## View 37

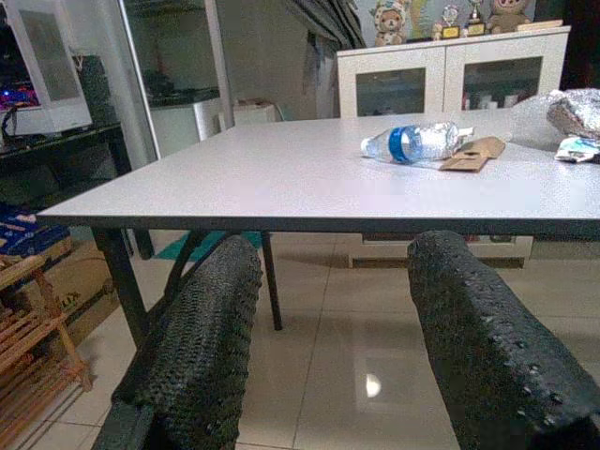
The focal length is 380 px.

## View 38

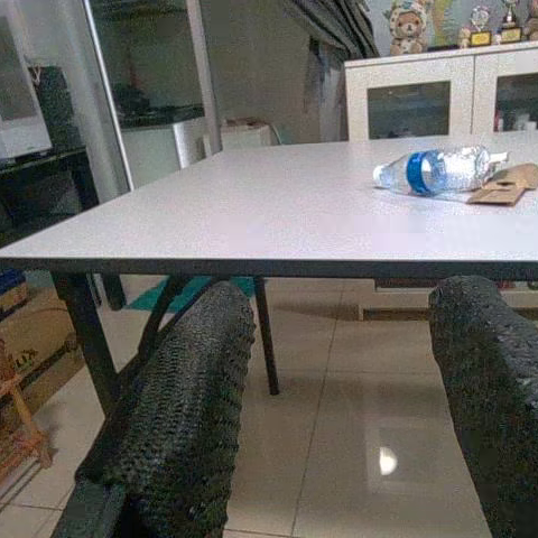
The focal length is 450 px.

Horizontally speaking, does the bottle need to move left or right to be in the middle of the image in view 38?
left

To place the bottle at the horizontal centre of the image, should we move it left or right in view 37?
left

